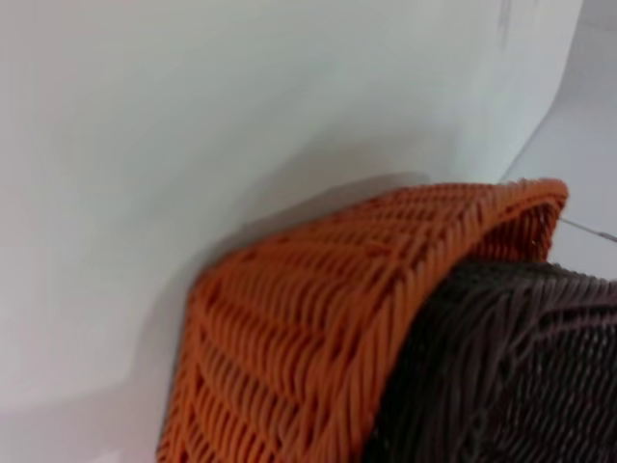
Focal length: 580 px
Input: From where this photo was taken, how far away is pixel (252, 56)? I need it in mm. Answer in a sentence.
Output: Along the camera's viewing axis, pixel (252, 56) is 207 mm out.
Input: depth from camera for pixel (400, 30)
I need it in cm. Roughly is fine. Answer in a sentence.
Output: The distance between the lens and pixel (400, 30) is 29 cm.
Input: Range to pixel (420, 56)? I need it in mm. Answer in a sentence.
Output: Pixel (420, 56) is at a depth of 317 mm.
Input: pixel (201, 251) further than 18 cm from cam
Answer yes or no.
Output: Yes
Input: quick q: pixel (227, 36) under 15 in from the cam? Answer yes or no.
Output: Yes
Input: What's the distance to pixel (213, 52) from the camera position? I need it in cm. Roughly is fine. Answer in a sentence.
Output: The estimated depth of pixel (213, 52) from the camera is 19 cm.
